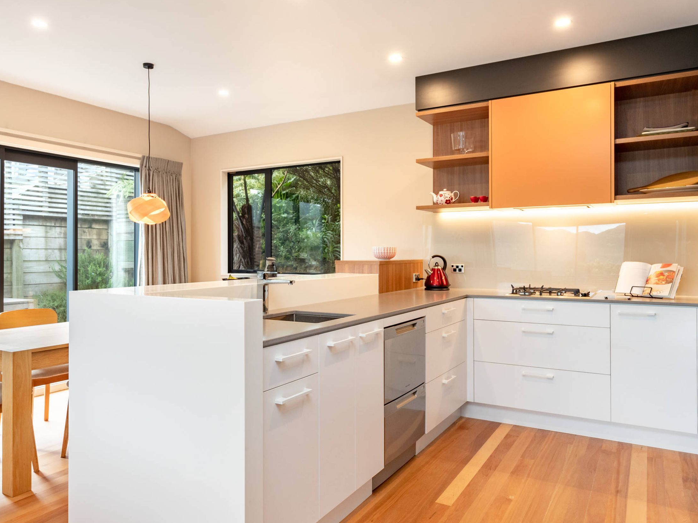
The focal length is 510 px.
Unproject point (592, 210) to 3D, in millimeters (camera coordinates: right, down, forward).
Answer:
(1766, -371, 3782)

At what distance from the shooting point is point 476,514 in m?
2.30

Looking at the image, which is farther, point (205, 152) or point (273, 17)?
point (205, 152)

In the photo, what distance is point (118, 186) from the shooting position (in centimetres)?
517

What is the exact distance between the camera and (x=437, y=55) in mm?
3597

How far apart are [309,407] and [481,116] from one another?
2983mm

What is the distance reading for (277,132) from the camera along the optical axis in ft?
17.3

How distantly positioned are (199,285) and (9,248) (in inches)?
114

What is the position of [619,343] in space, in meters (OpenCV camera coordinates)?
(1.64, 0.50, 3.18)

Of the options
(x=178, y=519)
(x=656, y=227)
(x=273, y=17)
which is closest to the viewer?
(x=178, y=519)

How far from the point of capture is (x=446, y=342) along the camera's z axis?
10.7 feet

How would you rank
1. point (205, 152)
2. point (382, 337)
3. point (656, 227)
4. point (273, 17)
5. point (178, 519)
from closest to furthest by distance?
point (178, 519) < point (382, 337) < point (273, 17) < point (656, 227) < point (205, 152)

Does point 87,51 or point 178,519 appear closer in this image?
point 178,519

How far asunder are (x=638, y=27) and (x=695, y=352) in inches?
77.9

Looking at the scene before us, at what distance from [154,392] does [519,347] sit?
2.50 meters

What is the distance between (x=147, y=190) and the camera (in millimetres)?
5178

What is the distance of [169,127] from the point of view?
5.56 metres

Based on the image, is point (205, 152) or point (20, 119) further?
point (205, 152)

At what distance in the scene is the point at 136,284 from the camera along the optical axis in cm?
531

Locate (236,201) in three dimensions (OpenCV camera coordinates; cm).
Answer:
(-128, -68, 569)

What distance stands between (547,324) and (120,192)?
13.9 ft

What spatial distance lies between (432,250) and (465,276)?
37 centimetres

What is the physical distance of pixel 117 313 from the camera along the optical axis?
6.11 feet
